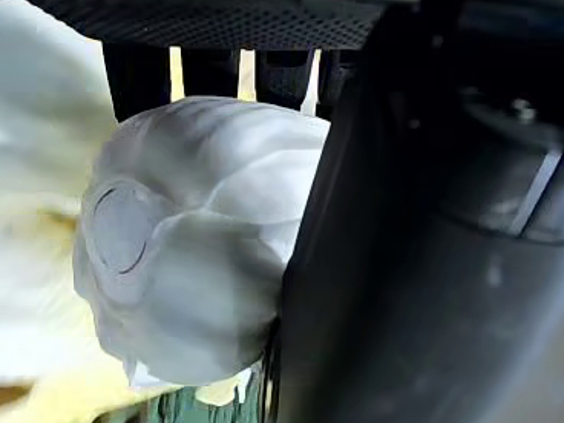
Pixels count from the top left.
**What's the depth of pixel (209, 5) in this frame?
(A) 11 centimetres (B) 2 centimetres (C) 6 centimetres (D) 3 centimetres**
(C)

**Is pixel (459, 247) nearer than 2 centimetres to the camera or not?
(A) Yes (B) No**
(B)

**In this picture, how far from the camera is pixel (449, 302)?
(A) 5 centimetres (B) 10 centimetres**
(A)

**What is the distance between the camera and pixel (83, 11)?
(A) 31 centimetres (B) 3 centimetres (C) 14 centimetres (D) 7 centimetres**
(D)

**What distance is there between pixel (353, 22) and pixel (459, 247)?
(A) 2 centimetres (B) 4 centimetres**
(B)

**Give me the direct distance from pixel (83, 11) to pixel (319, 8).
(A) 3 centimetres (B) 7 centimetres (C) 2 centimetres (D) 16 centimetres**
(A)

